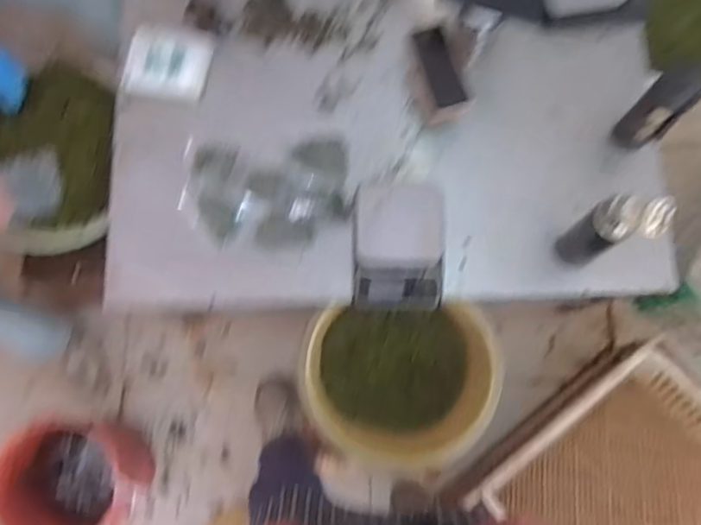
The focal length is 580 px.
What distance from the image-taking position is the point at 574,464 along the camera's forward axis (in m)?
1.26

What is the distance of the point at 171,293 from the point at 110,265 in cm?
12.5

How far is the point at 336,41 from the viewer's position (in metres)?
1.17

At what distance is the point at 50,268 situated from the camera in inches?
52.90

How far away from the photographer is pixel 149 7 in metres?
1.23

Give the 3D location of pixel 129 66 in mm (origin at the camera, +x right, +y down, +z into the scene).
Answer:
(-424, -378, 1122)

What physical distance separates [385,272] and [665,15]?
3.081 feet

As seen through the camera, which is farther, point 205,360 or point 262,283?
point 205,360

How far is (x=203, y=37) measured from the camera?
114.0 cm

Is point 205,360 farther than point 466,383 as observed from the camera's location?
Yes

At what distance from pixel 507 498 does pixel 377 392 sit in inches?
14.39

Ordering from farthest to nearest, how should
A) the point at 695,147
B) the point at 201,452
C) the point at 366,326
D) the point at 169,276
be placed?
the point at 695,147
the point at 201,452
the point at 366,326
the point at 169,276

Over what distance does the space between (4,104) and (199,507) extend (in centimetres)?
99.6

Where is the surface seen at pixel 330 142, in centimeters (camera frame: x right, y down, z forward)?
(-3.8, -22.4, 109.4)

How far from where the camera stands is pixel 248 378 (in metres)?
1.50

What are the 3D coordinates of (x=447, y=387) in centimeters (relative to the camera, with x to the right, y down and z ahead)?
(20.1, 25.9, 121.0)

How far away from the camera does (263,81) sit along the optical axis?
1130 millimetres

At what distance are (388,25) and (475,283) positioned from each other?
21.77 inches

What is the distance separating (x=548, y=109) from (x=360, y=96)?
1.161ft

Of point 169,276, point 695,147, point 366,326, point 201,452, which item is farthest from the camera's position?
point 695,147

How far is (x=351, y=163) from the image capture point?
1.09m

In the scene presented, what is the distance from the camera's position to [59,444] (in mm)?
1391

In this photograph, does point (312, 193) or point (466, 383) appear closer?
point (312, 193)
